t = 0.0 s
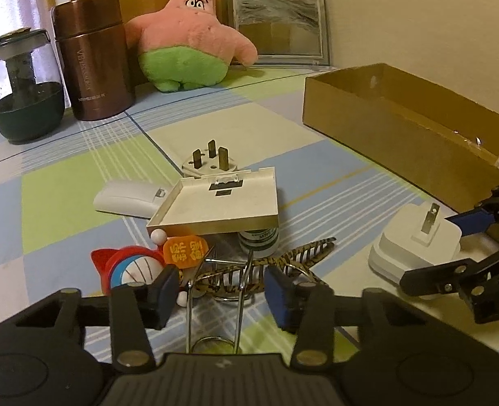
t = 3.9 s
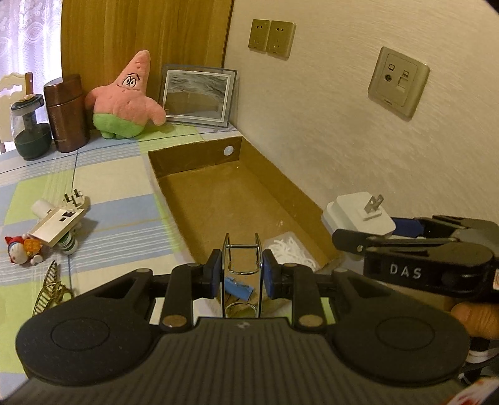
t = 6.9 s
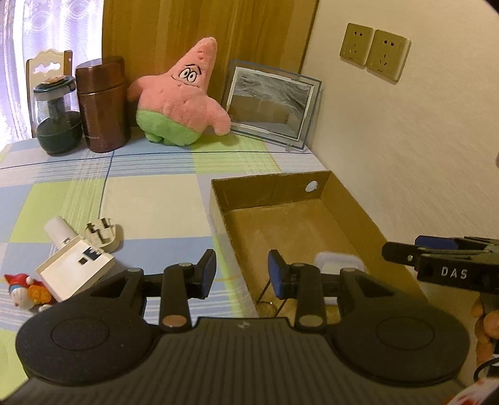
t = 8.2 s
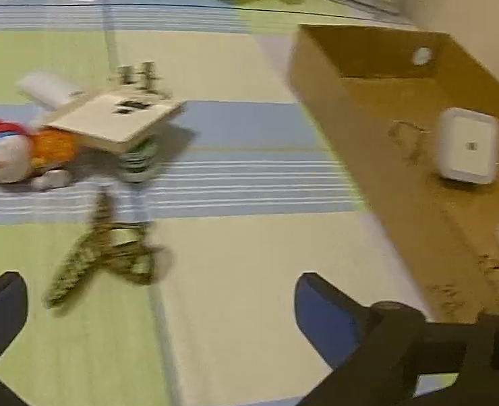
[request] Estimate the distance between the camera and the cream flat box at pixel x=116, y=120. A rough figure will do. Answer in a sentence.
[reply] The range from the camera to the cream flat box at pixel x=116, y=120 is 38 cm.
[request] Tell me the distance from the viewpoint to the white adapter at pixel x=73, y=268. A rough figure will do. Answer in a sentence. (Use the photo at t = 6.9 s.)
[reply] The z-distance from the camera to the white adapter at pixel x=73, y=268 is 22 cm.
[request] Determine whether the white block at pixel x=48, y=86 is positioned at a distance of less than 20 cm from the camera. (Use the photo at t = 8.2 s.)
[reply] No.
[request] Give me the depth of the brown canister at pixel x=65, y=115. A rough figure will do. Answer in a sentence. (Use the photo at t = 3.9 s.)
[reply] Relative to the camera, the brown canister at pixel x=65, y=115 sits at a depth of 44 cm.
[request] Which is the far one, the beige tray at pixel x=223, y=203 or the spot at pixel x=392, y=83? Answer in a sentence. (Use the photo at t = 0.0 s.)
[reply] Given the beige tray at pixel x=223, y=203 and the spot at pixel x=392, y=83, the farther one from the lens is the spot at pixel x=392, y=83.
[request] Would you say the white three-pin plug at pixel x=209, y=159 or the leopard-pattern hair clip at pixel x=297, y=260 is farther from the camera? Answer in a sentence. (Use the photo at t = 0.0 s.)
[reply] Between the white three-pin plug at pixel x=209, y=159 and the leopard-pattern hair clip at pixel x=297, y=260, the more distant from the lens is the white three-pin plug.
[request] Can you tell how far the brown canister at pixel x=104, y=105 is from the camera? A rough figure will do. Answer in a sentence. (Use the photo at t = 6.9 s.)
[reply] The distance from the camera to the brown canister at pixel x=104, y=105 comes out to 38 cm.
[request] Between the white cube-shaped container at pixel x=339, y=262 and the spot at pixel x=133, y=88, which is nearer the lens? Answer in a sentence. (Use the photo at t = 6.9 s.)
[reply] Out of the spot at pixel x=133, y=88 and the white cube-shaped container at pixel x=339, y=262, closest to the camera is the white cube-shaped container at pixel x=339, y=262.
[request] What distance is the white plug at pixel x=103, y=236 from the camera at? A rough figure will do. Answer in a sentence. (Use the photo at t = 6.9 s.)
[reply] The depth at the white plug at pixel x=103, y=236 is 27 cm.
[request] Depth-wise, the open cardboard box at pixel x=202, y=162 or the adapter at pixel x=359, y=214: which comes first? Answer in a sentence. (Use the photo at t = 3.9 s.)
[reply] Between the open cardboard box at pixel x=202, y=162 and the adapter at pixel x=359, y=214, the lens is nearest to the adapter.
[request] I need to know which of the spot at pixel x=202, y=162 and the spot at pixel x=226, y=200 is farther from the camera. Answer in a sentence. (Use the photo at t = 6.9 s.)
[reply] For the spot at pixel x=202, y=162 versus the spot at pixel x=226, y=200, the deeper object is the spot at pixel x=202, y=162.
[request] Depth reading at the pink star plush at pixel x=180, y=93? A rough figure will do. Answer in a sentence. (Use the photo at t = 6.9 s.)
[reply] The depth of the pink star plush at pixel x=180, y=93 is 41 cm.
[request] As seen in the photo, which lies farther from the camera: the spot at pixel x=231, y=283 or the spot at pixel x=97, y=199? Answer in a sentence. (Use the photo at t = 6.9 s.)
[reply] Of the spot at pixel x=231, y=283 and the spot at pixel x=97, y=199, the more remote from the camera is the spot at pixel x=97, y=199.
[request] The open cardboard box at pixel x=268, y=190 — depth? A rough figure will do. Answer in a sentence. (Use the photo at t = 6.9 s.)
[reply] The open cardboard box at pixel x=268, y=190 has a depth from the camera of 37 cm.
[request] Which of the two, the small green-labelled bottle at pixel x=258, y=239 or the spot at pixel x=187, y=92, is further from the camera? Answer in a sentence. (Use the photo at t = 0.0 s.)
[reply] Between the small green-labelled bottle at pixel x=258, y=239 and the spot at pixel x=187, y=92, the object deeper in the scene is the spot at pixel x=187, y=92.
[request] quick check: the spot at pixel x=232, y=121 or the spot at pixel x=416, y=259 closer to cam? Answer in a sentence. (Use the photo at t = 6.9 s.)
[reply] Of the spot at pixel x=232, y=121 and the spot at pixel x=416, y=259, the shallower in depth is the spot at pixel x=416, y=259.
